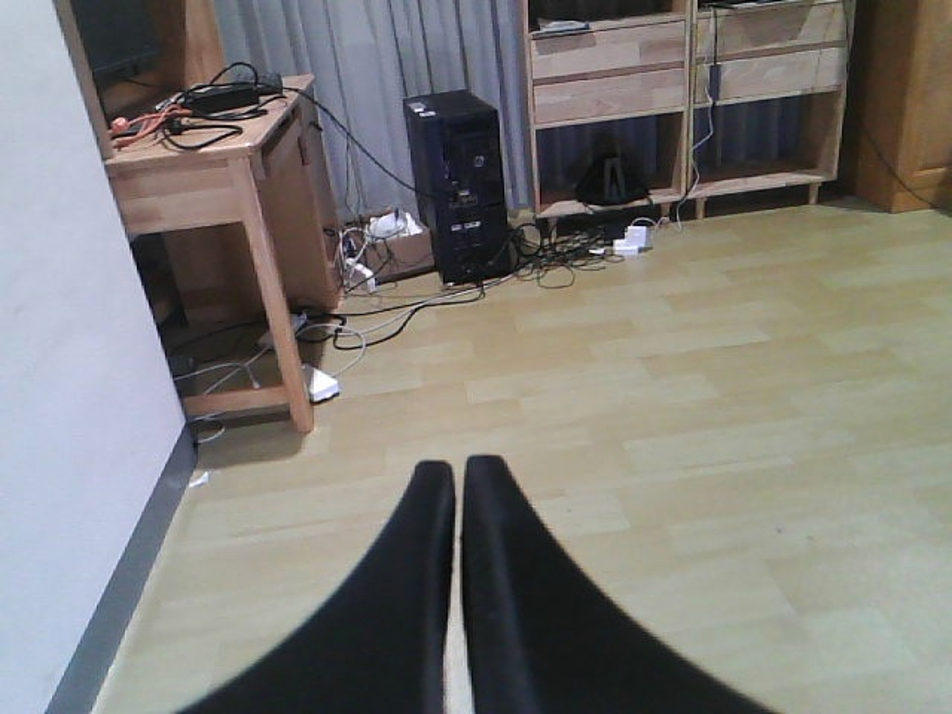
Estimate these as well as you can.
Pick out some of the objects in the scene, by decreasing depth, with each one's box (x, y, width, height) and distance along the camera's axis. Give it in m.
gray curtain: [216, 0, 314, 216]; 2.962 m
white power adapter: [613, 225, 36, 31]; 2.689 m
wooden cabinet: [843, 0, 109, 211]; 2.673 m
white power adapter: [345, 257, 31, 36]; 2.639 m
wooden shelf unit: [524, 0, 328, 219]; 2.628 m
black computer tower: [405, 91, 110, 193]; 2.375 m
white power strip: [302, 363, 37, 40]; 1.978 m
black monitor: [71, 0, 88, 86]; 1.777 m
black cable: [159, 118, 85, 34]; 1.702 m
wooden desk: [106, 94, 233, 339]; 1.549 m

